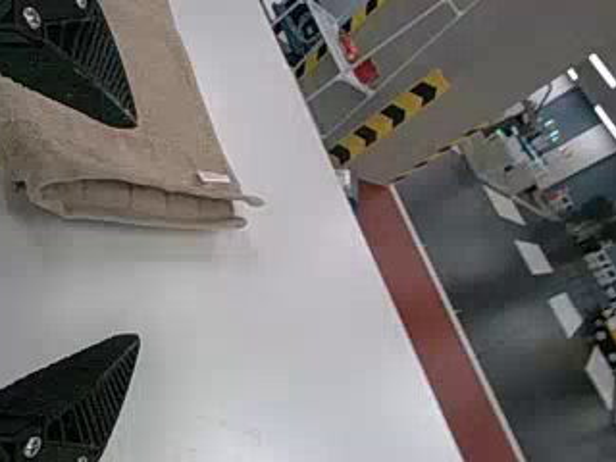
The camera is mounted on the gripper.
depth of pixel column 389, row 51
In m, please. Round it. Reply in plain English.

Its depth is about 2.2 metres.

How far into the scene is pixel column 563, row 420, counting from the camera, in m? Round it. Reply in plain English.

Somewhere near 3.7 metres.

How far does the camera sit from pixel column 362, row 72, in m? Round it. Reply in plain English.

Depth: 2.1 metres.

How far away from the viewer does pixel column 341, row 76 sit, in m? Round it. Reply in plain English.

The depth is 2.0 metres.

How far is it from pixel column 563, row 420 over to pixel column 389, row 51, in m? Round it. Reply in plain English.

Around 3.5 metres.

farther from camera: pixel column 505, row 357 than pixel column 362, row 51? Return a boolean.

true

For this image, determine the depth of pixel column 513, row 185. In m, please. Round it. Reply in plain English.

Its depth is about 7.8 metres.

